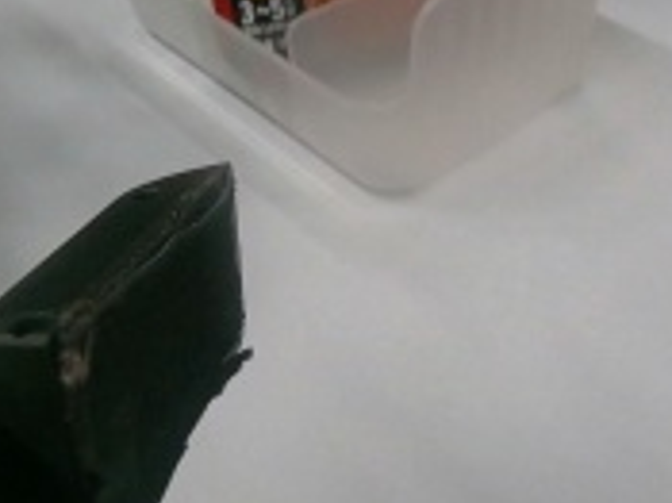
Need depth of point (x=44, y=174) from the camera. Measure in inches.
15.0 in
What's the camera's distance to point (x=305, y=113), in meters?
0.341 m
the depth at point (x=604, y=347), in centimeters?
27.5 cm
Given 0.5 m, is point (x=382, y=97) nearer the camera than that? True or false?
true
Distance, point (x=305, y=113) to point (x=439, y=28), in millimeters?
80 mm
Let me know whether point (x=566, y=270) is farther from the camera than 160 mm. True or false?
true
